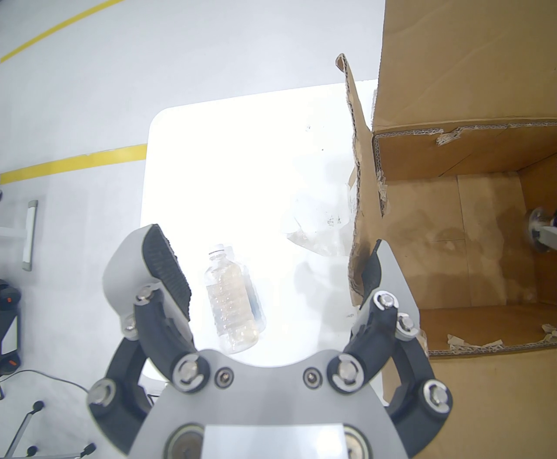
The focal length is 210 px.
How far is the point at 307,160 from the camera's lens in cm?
40.1

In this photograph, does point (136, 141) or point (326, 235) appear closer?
point (326, 235)

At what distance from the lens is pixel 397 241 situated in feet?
1.15

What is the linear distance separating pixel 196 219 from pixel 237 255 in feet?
0.39

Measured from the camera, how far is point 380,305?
0.08m

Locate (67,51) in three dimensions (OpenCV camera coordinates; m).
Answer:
(-1.665, -1.465, 1.467)

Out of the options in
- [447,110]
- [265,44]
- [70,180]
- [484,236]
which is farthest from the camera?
[70,180]

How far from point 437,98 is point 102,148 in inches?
67.04

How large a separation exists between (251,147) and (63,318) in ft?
5.36

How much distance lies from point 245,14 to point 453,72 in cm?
159.6

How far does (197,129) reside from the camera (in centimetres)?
45.5

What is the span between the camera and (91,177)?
1.27 m

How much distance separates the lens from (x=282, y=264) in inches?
15.17

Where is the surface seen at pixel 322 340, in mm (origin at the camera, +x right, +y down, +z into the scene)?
(89, 190, 357)

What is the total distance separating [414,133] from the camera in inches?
8.71

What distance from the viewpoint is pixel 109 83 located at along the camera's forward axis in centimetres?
132.9

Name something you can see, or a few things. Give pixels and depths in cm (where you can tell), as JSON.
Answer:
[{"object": "white table", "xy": [244, 143], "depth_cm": 43.0}, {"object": "clear bottle", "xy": [230, 299]}]

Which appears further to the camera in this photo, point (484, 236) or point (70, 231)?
point (70, 231)
